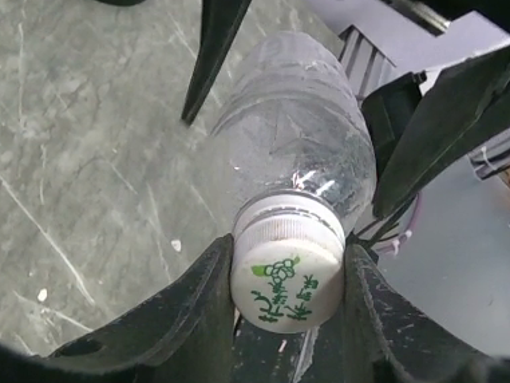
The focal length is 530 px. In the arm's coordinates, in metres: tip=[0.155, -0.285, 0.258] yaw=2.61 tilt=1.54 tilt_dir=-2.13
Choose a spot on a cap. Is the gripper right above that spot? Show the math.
Cap: at (288, 236)
Where the gripper would land: (294, 254)
Error right in the image: about -0.016 m
Error up in the image: about -0.009 m (as if seen from straight overhead; perspective puts the point's pixel above the landing spot)
Image right, in the arm's axes = (cos(yaw), sin(yaw)) = (cos(2.61), sin(2.61)) = (-0.862, 0.507)
Image up, in the arm's axes = (-sin(yaw), cos(yaw)) = (-0.507, -0.862)
Move = error right * image right + error up * image up = -0.016 * (-0.862, 0.507) + (-0.009) * (-0.507, -0.862) = (0.018, 0.000) m
Target = tip + move = (0.155, -0.285) + (0.018, 0.000) = (0.173, -0.285) m
Length of the move = sqrt(0.018^2 + 0.000^2) = 0.018 m
Lined up (within 0.02 m)? 0.018 < 0.02, so yes
